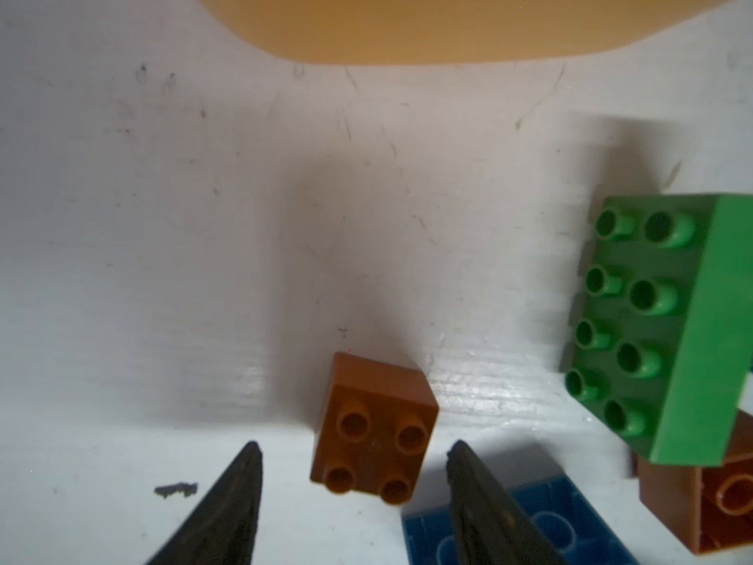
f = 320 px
### In the camera view, which horizontal direction from the green eight-stud brick seen at (695, 337) is the gripper in?
Left

### If the robot picked up the brown four-stud brick seen at (375, 430), would it need to carry it left or right to reach the green eight-stud brick seen at (695, 337)?
Right

### Quick question: up or down in the image to get the gripper closer to the brown four-stud brick seen at (375, 430)?
Up

### When the brown four-stud brick seen at (375, 430) is moved to the green eight-stud brick seen at (695, 337), is the motion up or down in the image?
Up

